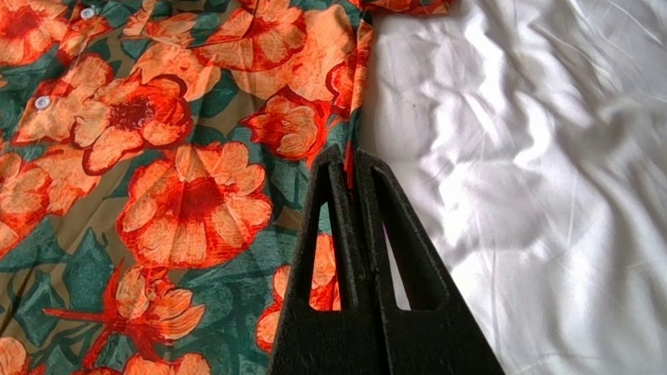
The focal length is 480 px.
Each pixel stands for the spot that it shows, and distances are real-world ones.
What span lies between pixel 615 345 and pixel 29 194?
39.0cm

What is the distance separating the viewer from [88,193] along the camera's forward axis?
33.2 centimetres

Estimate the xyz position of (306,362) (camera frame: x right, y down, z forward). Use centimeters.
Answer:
(-0.4, 2.6, 7.2)

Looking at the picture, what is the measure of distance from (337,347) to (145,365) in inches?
9.27

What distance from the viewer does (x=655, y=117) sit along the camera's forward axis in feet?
1.18

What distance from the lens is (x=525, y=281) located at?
29.4cm

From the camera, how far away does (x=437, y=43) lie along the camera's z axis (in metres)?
0.40

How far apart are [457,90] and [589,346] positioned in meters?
0.20

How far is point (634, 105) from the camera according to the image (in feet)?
1.19

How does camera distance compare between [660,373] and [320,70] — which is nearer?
[660,373]

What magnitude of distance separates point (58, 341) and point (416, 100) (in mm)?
293

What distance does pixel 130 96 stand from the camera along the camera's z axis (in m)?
0.38

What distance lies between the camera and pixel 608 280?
28.8cm

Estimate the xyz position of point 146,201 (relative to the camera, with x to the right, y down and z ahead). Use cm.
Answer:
(-13.0, 0.9, 32.5)

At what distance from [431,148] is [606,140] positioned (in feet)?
0.40

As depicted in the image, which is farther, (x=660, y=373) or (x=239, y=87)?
(x=239, y=87)

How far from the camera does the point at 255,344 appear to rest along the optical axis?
10.70 inches

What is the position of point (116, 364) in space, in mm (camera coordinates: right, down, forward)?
(-125, 102, 269)

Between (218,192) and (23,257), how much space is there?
0.442ft

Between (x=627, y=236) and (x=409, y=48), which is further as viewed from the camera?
(x=409, y=48)

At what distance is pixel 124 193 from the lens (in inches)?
12.94
